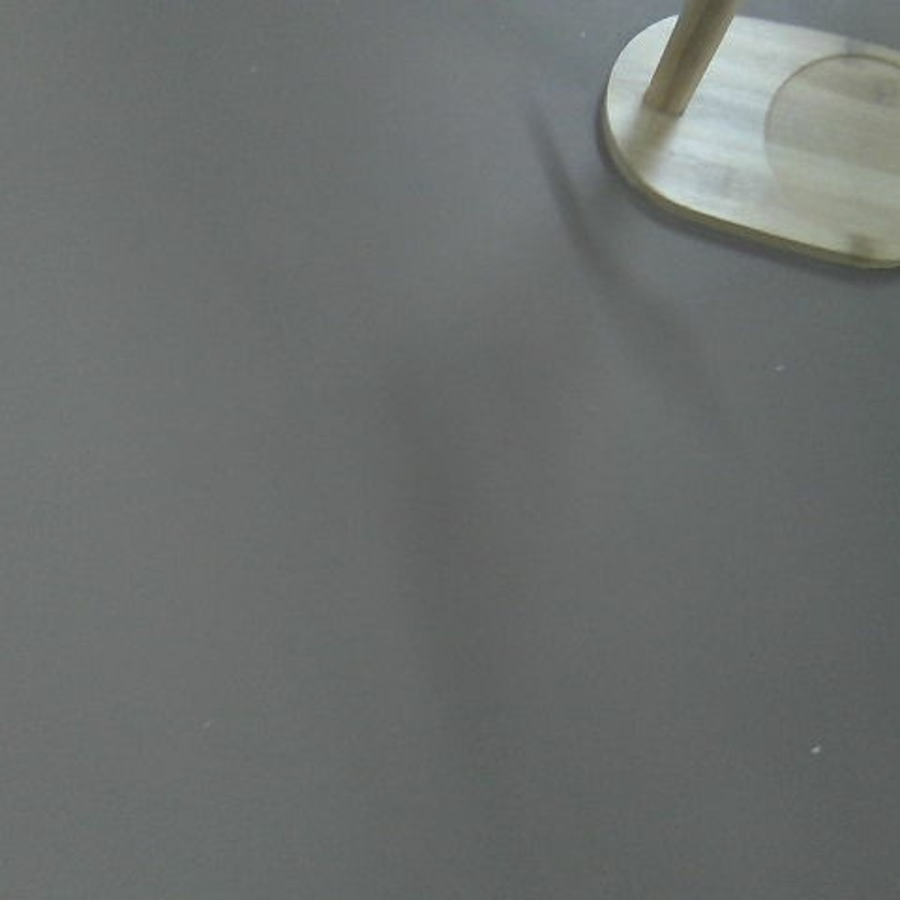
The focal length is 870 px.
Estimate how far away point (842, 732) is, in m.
0.409
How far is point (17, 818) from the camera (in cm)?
37.1
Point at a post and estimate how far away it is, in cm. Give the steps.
Pixel: (700, 29)
Opposite edges: (669, 41), (709, 62)
Size in the image = sqrt((709 - 669)^2 + (62 - 41)^2) = 45 px
Actual size: about 2.3 cm
Distance = focal length * actual size / size in the image = 870 * 2.3 / 45 = 44.5 cm
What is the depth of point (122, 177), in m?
0.453
